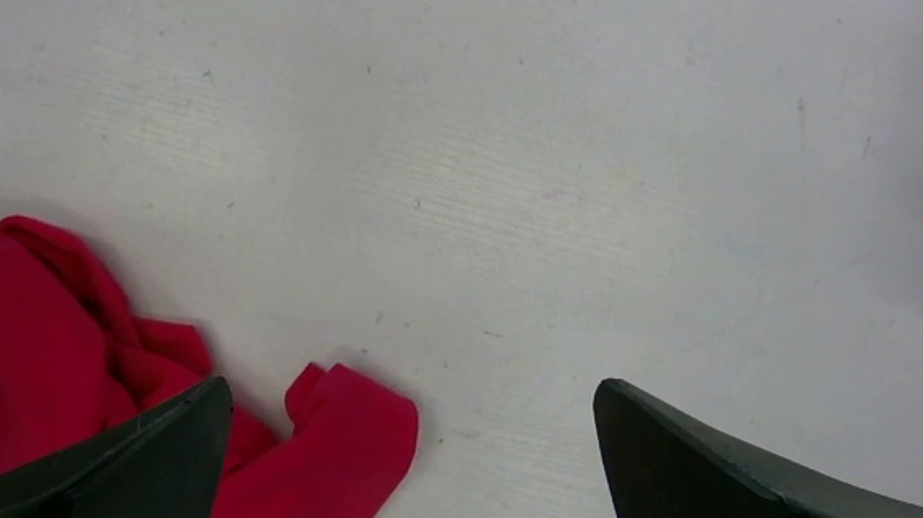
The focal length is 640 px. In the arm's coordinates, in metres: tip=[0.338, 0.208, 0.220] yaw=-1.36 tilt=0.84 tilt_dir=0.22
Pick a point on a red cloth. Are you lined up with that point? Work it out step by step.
Red cloth: pixel (18, 347)
Going straight down, the gripper lands at: (421, 338)
Gap right in the picture: about -0.186 m
Gap up in the picture: about 0.000 m
Picture right, in the arm's axes = (cos(yaw), sin(yaw)) = (cos(-1.36), sin(-1.36)) = (0.209, -0.978)
Picture up, in the arm's axes = (-sin(yaw), cos(yaw)) = (0.978, 0.209)
Move = gap right * picture right + gap up * picture up = -0.186 * (0.209, -0.978) + 0.000 * (0.978, 0.209) = (-0.039, 0.182) m
Target = tip + move = (0.338, 0.208) + (-0.039, 0.182) = (0.299, 0.390) m
Distance to move = sqrt((-0.039)^2 + 0.182^2) = 0.186 m
Lined up (within 0.02 m)? 0.186 >= 0.02, so no
